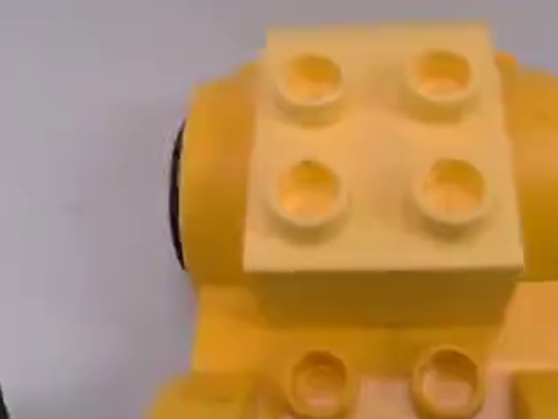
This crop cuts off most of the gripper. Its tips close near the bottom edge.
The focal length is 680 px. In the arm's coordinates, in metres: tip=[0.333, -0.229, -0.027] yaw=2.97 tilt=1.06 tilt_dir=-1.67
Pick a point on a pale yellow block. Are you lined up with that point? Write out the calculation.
Pale yellow block: at (383, 151)
Where the gripper would land, going straight down: (340, 411)
Gap right in the image ≈ 0.009 m
Gap up in the image ≈ 0.025 m
Image right, in the arm's axes = (cos(yaw), sin(yaw)) = (cos(2.97), sin(2.97)) = (-0.985, 0.171)
Image up, in the arm's axes = (-sin(yaw), cos(yaw)) = (-0.171, -0.985)
Move = gap right × image right + gap up × image up = 0.009 × (-0.985, 0.171) + 0.025 × (-0.171, -0.985) = (-0.013, -0.023) m
New position = tip + move = (0.333, -0.229) + (-0.013, -0.023) = (0.320, -0.252) m
Length of the move = √((-0.013)² + (-0.023)²) = 0.026 m
Lined up (within 0.02 m)? 0.026 ≥ 0.02, so no
